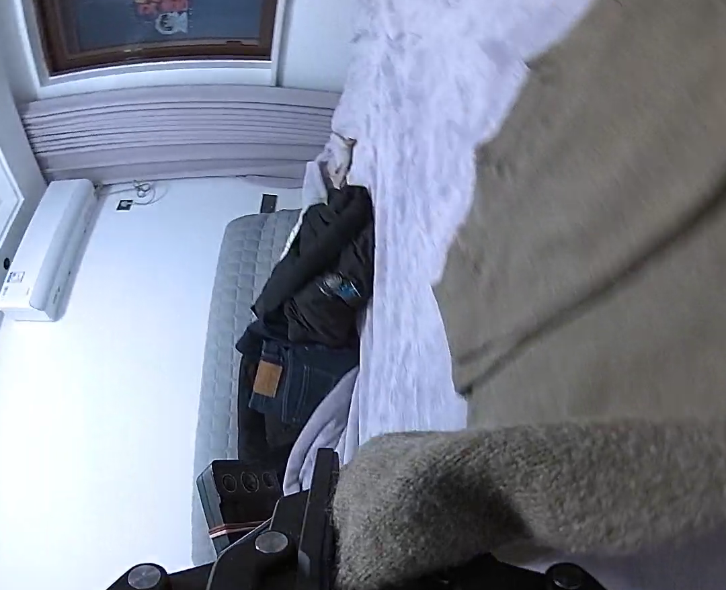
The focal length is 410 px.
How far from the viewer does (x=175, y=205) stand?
2.12 metres

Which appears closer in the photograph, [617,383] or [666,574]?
[666,574]

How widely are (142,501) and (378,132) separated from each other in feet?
4.96

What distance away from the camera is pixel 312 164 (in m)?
1.55

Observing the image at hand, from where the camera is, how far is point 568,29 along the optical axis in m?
0.23

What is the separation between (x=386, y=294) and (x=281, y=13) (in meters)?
1.51

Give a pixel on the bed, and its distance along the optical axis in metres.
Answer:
(417,101), 0.610 metres

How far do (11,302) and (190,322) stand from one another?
3.064 ft

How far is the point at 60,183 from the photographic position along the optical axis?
1841mm

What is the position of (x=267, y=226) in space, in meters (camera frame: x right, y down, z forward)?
(-0.440, -0.324, 1.875)

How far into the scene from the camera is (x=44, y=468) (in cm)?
123.4

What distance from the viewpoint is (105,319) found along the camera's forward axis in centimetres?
167.2

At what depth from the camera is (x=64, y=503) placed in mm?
1185

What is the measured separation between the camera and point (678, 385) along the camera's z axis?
0.15 m

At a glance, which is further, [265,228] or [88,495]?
[265,228]

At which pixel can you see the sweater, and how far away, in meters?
[665,249], 0.168 meters

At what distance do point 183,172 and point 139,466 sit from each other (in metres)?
1.61

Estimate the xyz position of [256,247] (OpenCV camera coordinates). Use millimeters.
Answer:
(-470, -218, 1796)

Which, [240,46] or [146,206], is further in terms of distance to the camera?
[146,206]
